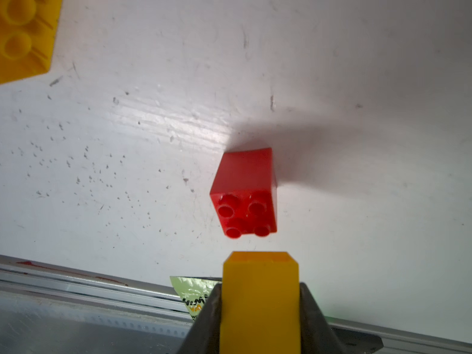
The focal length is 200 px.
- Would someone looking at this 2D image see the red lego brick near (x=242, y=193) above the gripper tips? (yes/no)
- Yes.
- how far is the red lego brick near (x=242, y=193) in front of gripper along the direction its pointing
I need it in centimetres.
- 2.5 cm.
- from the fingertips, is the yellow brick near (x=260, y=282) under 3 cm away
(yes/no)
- Yes.
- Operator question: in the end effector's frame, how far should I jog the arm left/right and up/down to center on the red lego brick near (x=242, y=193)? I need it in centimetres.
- Left: 1.0 cm; up: 3.6 cm.
